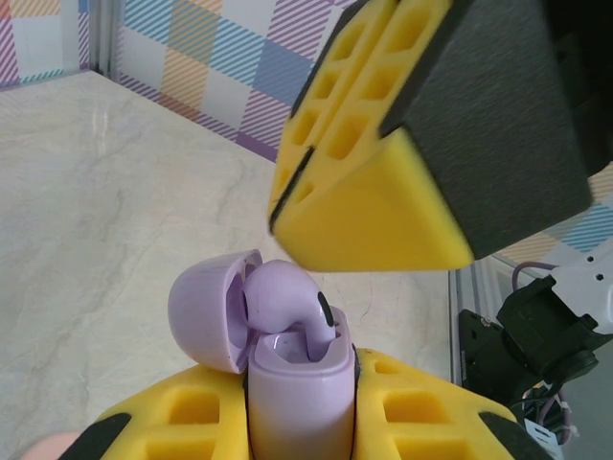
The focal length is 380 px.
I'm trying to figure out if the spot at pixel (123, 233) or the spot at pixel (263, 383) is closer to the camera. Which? spot at pixel (263, 383)
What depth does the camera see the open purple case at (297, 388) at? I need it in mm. 61
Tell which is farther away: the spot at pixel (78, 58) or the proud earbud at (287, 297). spot at pixel (78, 58)
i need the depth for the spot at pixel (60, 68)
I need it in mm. 655
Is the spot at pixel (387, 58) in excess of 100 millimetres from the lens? No.
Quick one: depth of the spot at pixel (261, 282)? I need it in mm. 74
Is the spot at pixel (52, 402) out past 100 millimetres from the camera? Yes.
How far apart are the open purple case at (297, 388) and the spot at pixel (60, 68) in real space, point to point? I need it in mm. 793
